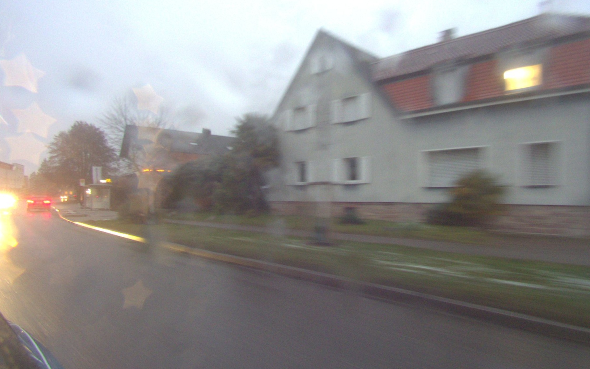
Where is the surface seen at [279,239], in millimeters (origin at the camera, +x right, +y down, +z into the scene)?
(-455, 1623, 9897)

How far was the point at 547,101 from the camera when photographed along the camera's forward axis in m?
10.7

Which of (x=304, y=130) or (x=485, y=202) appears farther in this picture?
(x=304, y=130)

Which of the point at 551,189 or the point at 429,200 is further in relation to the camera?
the point at 429,200

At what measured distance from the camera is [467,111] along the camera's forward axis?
12250 mm

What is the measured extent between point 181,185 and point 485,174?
742 inches

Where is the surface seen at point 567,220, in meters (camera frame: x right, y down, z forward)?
(8.72, 1.11, 10.35)

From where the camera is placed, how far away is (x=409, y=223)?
11.6m

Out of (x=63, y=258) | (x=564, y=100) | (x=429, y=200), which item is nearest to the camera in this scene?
(x=63, y=258)

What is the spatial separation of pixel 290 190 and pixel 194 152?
3016 cm

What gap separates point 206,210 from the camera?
2307 cm

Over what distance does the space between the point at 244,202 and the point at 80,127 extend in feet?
205

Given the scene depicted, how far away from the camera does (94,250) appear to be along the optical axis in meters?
9.56

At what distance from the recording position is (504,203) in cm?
1135

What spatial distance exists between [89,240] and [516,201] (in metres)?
15.1

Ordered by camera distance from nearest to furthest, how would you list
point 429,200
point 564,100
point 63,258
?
point 63,258 < point 564,100 < point 429,200

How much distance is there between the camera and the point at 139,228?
554 inches

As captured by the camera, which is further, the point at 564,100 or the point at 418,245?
the point at 564,100

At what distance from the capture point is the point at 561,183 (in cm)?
1047

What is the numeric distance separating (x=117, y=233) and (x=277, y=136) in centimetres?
906

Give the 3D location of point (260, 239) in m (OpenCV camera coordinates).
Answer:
(-1.02, 1.60, 9.84)

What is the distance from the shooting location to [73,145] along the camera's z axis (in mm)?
63776

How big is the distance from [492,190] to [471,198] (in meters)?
0.72
